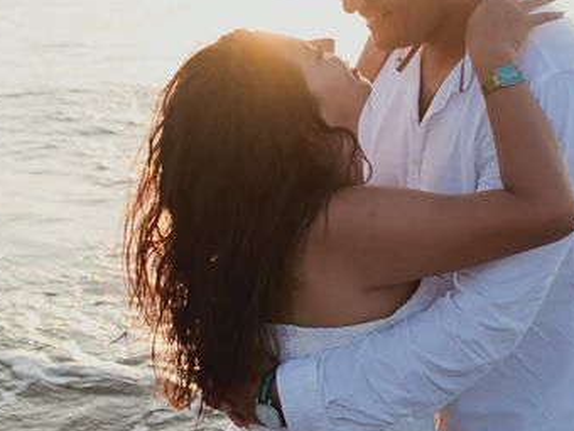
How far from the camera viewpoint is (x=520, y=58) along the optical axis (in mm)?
2448

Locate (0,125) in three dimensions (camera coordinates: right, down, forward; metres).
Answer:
(-1.90, -0.59, 8.99)

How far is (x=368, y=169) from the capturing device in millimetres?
2726

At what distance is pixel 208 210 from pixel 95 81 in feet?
26.7

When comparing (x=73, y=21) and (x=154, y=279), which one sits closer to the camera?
(x=154, y=279)

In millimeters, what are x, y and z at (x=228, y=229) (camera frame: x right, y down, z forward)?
(-103, 24, 2411)

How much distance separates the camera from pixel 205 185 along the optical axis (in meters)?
2.40

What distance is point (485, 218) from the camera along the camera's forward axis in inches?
91.5

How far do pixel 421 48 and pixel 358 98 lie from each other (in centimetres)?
34

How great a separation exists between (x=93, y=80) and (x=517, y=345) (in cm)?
825

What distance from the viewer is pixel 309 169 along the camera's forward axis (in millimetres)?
2405

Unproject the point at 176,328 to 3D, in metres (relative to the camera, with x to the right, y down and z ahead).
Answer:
(-0.21, 0.21, 2.56)

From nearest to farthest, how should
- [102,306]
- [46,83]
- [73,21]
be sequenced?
1. [102,306]
2. [46,83]
3. [73,21]

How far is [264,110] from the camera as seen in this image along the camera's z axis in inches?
94.6

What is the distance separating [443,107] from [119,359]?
3.18 metres

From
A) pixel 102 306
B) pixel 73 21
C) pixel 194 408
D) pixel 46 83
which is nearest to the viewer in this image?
pixel 194 408

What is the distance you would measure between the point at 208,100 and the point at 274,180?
184 millimetres

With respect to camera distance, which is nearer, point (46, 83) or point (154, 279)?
point (154, 279)

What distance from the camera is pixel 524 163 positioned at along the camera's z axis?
2.33 m

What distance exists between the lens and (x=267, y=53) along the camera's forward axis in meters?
2.43

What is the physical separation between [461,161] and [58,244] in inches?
176

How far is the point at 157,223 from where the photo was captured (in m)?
2.58

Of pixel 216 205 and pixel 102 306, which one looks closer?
pixel 216 205
